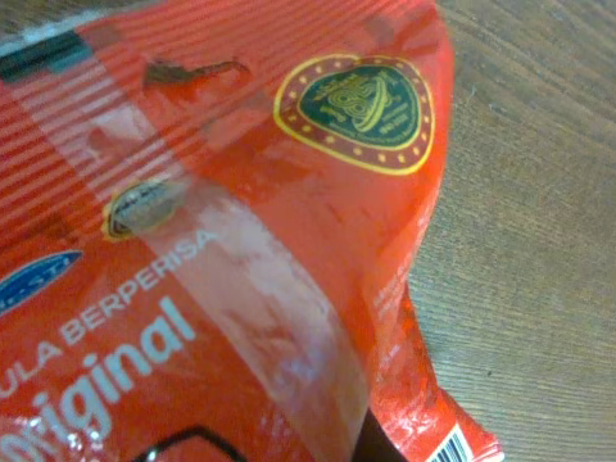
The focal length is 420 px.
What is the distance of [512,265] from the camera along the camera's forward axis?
0.149 m

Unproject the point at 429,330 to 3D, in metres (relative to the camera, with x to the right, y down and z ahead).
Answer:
(0.041, 0.034, 0.143)

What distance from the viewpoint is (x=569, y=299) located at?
0.540 ft

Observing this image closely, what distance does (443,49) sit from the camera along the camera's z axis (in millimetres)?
117

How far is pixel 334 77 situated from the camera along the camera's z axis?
10.6 cm

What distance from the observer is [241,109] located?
0.101 metres

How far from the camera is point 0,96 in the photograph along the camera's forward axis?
0.083 m

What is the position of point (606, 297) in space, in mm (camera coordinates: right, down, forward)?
(120, 27, 172)

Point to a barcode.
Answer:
(461, 451)

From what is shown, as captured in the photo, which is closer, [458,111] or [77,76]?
[77,76]

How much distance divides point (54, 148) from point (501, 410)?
6.98 inches

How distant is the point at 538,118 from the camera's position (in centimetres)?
13.7

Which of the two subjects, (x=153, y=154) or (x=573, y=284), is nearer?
(x=153, y=154)

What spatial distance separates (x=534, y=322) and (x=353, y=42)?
0.404ft

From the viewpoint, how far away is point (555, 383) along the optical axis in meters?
0.175

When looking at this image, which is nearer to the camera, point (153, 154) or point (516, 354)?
point (153, 154)

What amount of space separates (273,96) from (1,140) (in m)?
0.061

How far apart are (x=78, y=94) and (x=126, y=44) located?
0.60 inches
